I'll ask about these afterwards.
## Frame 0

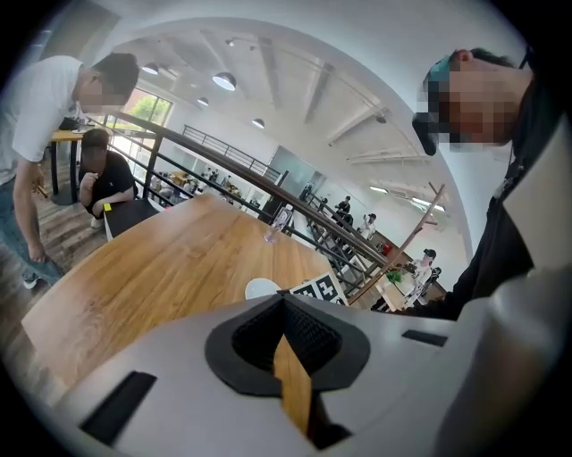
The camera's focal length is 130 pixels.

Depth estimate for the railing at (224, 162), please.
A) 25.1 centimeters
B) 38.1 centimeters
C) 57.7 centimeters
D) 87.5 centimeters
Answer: D)
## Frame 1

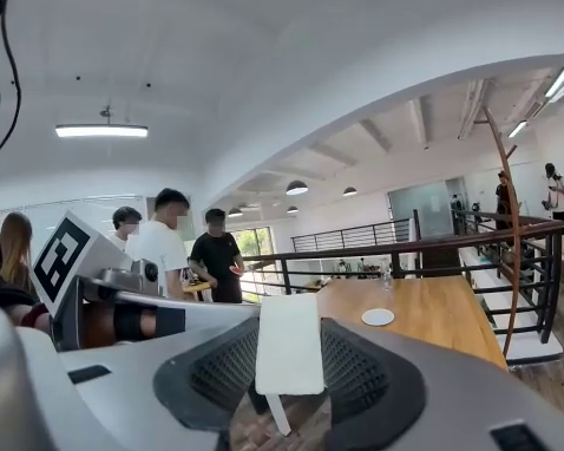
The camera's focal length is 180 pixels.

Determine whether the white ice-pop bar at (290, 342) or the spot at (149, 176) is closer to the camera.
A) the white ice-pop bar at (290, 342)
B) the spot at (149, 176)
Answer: A)
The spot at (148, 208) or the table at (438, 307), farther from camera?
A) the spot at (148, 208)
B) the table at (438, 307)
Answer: A)
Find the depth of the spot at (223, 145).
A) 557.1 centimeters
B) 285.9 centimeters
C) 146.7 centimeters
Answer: B)
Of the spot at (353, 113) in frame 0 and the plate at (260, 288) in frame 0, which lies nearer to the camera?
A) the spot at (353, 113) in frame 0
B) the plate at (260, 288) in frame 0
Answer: B)
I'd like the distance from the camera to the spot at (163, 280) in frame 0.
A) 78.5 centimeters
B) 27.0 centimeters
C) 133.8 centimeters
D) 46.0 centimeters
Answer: B)
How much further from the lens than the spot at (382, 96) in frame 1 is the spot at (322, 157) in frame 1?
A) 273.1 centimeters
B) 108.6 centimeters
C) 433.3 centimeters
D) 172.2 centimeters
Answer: C)
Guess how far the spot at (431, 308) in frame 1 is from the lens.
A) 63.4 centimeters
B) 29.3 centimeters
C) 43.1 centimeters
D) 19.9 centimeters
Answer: A)
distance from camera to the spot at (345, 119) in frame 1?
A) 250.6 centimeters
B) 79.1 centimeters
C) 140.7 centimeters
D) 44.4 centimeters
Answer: C)
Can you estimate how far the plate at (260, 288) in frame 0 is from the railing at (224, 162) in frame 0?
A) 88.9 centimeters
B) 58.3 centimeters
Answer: A)
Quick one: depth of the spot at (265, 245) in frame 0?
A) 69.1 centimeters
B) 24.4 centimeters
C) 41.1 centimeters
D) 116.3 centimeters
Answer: A)
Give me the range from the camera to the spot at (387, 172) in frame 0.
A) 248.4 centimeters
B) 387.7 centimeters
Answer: B)
